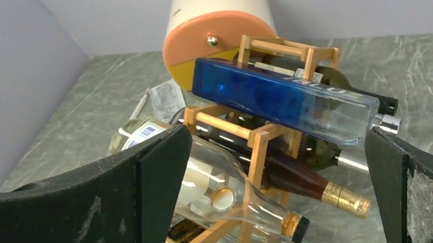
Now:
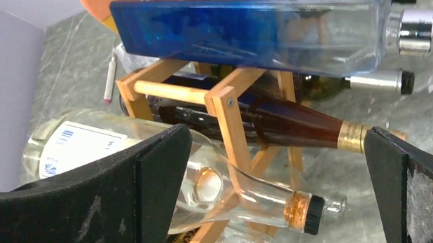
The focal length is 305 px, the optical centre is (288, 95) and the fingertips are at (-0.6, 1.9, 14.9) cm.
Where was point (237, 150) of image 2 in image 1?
[256, 174]
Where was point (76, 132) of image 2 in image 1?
[157, 131]
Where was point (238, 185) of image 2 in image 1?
[248, 199]
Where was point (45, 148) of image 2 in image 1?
[129, 137]
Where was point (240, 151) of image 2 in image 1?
[257, 175]
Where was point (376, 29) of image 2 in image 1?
[367, 121]
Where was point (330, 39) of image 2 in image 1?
[337, 119]
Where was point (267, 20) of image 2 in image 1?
[301, 98]
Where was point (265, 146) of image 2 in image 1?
[268, 187]
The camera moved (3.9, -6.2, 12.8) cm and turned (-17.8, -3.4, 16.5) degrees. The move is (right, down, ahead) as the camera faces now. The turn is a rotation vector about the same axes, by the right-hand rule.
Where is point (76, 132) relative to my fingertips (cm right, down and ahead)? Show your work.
In image 1: (157, 131)
Lens distortion: small
With the camera's turn undone = (157, 131) rotated by (17.8, 3.4, -16.5) degrees = (180, 69)
Disparity in x = 180 - 76 = 104 px
Pixels from centre = 180 - 288 = -108 px
Depth = (focal length × move right - pixels from centre × move ahead) / disparity = (305 × 3.9 - (-108) × 12.8) / 104 = (1189.5 - (-1382.4)) / 104 = 2571.9 / 104 = 24.7 cm
Right of the camera ≈ -17.4 cm
Down from the camera ≈ 3.0 cm
Offset = (right, down, depth) - fingertips = (-17.4, 3.0, 24.7) - (-0.6, 1.9, 14.9) = (-16.8, 1.1, 9.8) cm
Would the fingertips close on that exact spot? no
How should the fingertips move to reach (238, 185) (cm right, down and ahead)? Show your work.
In image 1: (248, 199)
Lens distortion: small
With the camera's turn undone = (248, 199) rotated by (17.8, 3.4, -16.5) degrees = (284, 105)
Disparity in y = 105 - 185 = -80 px
Pixels from centre = 105 - 95 = 10 px
Depth = (focal length × move down - pixels from centre × move ahead) / disparity = (305 × (-6.2) - 10 × 12.8) / (-80) = (-1891 - 128) / (-80) = -2019 / (-80) = 25.2 cm
Right of the camera = (x - centre x) × depth / focal length = (238 - 288) × 25.2 / 305 = -4.1 cm
Down from the camera = (y - centre y) × depth / focal length = (185 - 95) × 25.2 / 305 = 7.4 cm
Offset = (right, down, depth) - fingertips = (-4.1, 7.4, 25.2) - (-0.6, 1.9, 14.9) = (-3.5, 5.5, 10.3) cm
Would the fingertips close on that exact spot? no
